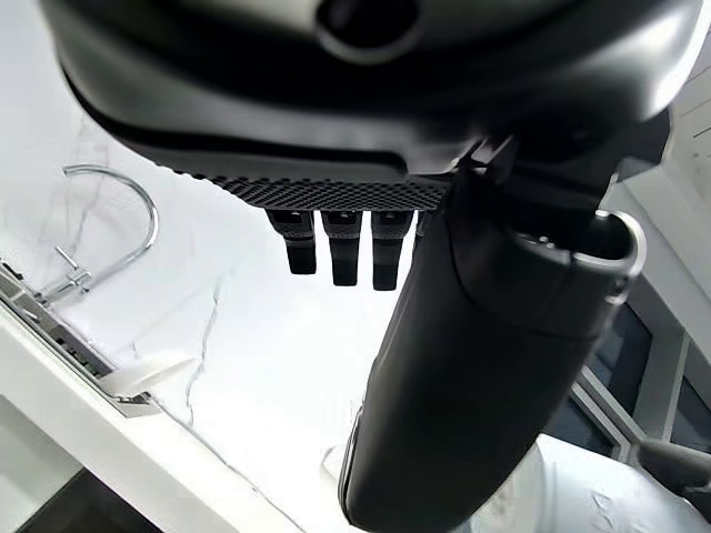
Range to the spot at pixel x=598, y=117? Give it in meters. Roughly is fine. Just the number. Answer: 0.05
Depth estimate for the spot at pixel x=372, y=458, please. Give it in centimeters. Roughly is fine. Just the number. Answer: 9
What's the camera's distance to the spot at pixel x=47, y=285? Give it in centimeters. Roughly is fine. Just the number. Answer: 70
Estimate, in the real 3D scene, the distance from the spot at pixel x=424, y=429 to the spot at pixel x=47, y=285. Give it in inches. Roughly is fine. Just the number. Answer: 36
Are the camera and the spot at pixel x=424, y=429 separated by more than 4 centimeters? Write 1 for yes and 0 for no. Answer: 1
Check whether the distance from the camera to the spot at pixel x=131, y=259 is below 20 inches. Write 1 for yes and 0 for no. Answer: 0
